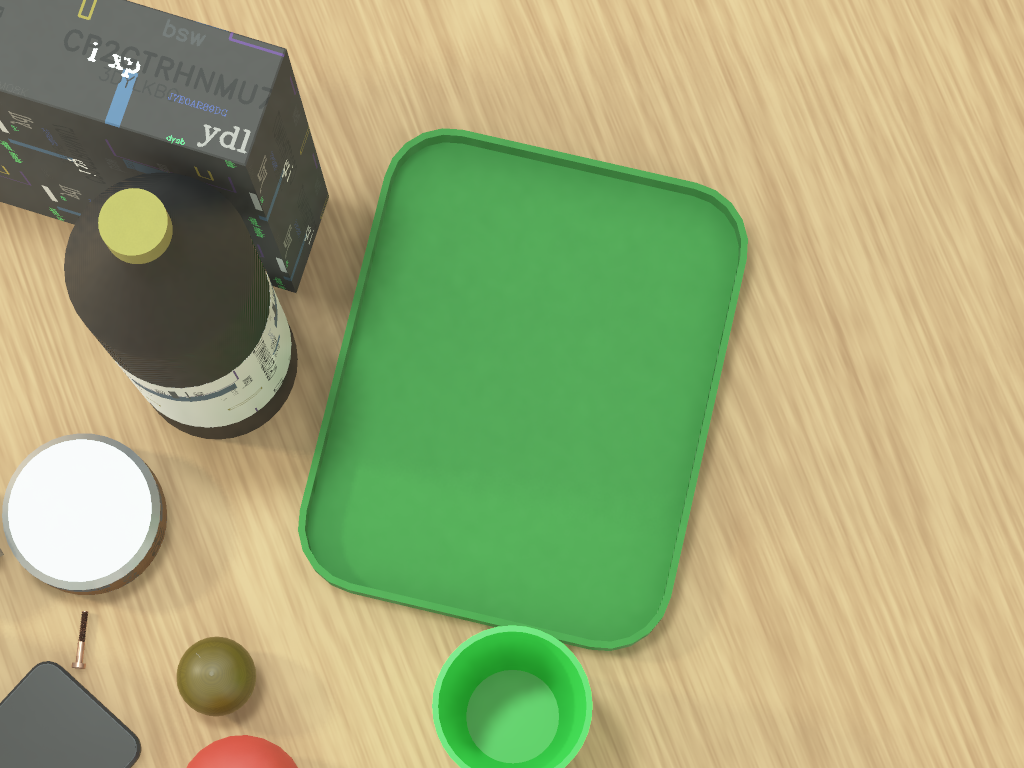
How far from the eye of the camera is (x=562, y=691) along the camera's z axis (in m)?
1.30

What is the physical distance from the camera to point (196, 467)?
1357 mm

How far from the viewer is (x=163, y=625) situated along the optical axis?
134.1 centimetres

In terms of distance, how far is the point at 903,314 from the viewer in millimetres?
1372

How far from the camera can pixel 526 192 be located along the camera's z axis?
1.38 meters

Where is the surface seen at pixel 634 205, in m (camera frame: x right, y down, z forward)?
(0.069, -0.100, 1.381)

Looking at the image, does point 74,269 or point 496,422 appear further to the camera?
point 496,422

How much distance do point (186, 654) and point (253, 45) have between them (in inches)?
13.88

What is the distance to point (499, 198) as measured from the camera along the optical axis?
4.534 ft

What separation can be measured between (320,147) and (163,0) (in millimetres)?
126

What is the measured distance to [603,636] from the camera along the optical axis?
4.384 ft

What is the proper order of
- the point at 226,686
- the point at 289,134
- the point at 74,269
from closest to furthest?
the point at 74,269, the point at 289,134, the point at 226,686

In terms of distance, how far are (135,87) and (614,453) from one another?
368mm

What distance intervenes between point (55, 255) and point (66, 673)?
0.769 feet

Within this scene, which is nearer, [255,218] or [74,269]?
[74,269]

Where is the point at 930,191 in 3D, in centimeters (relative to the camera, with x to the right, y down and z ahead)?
(23.6, -10.8, 138.5)

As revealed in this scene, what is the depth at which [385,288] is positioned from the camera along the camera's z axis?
1372mm
